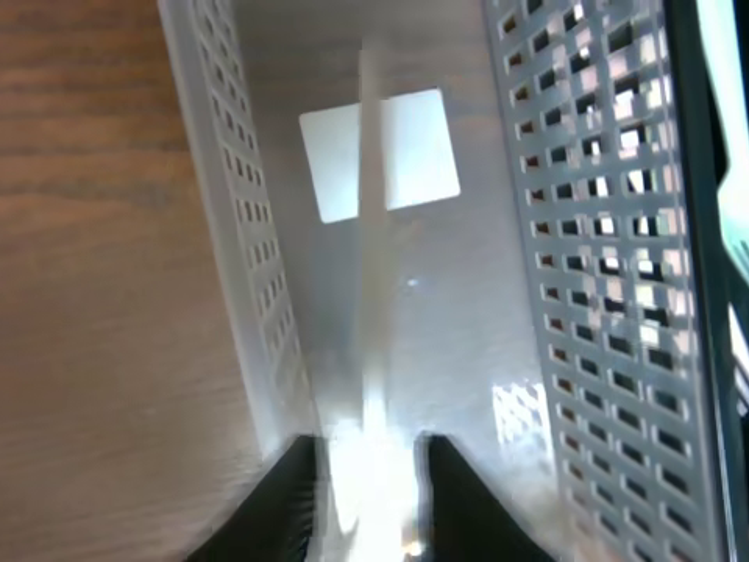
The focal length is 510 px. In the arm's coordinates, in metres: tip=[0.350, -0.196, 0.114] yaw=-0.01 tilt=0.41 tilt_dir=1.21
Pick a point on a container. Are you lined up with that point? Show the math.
Container: at (567, 234)
Going straight down, the gripper lands at: (320, 338)
Offset right in the picture ≈ 0.091 m
Offset up in the picture ≈ 0.045 m
Picture right, in the arm's axes = (cos(yaw), sin(yaw)) = (cos(-0.01), sin(-0.01)) = (1.000, -0.010)
Picture up, in the arm's axes = (-sin(yaw), cos(yaw)) = (0.010, 1.000)
Move = offset right * picture right + offset up * picture up = 0.091 * (1.000, -0.010) + 0.045 * (0.010, 1.000) = (0.091, 0.044) m
New position = tip + move = (0.350, -0.196) + (0.091, 0.044) = (0.441, -0.152) m
Length of the move = sqrt(0.091^2 + 0.044^2) = 0.101 m
Lined up (within 0.02 m)? 0.101 >= 0.02, so no
